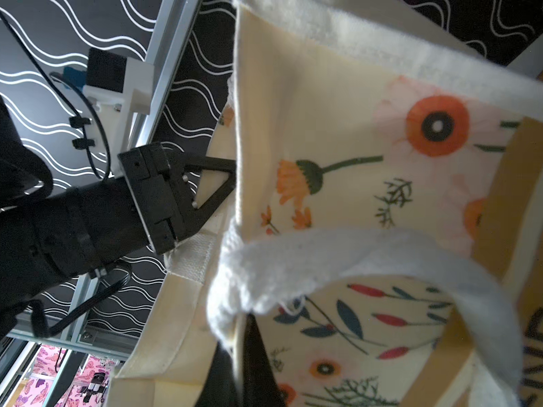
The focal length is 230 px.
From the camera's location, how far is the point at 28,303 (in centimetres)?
12.9

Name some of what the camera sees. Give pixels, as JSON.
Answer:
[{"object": "cream canvas tote bag", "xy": [331, 122]}]

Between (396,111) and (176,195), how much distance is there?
0.137m

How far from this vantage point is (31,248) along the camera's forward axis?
119 millimetres

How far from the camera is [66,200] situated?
0.134 m

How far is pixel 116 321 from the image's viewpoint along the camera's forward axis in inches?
17.40

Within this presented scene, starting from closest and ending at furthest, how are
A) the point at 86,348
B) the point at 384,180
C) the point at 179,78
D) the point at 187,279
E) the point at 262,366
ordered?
the point at 262,366 < the point at 384,180 < the point at 187,279 < the point at 179,78 < the point at 86,348

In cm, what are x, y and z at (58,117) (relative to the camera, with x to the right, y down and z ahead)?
(-25.9, -9.8, 23.9)

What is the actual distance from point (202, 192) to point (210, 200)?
1.8 centimetres

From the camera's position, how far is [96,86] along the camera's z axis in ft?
0.477

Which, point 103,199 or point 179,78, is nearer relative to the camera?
point 103,199

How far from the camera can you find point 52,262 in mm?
125

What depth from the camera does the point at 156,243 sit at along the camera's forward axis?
142 millimetres

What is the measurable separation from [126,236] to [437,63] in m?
0.185

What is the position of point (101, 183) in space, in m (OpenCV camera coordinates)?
(-0.122, -0.013, 0.147)

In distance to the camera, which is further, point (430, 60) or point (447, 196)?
point (447, 196)

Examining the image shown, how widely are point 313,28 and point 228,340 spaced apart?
0.108m

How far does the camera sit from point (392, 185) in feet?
0.377
